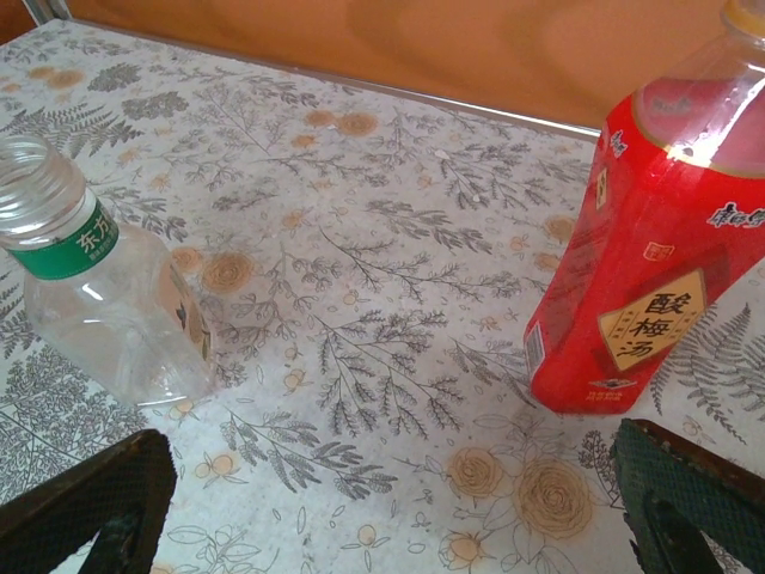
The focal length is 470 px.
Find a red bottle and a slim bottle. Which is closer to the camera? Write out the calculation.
Red bottle: pixel (671, 227), depth: about 14.6 cm
Slim bottle: pixel (108, 298), depth: about 20.6 cm
Compare the depths: 14.6 < 20.6
Answer: red bottle
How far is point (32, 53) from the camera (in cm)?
57.4
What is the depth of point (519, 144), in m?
0.42
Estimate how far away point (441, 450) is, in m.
0.26
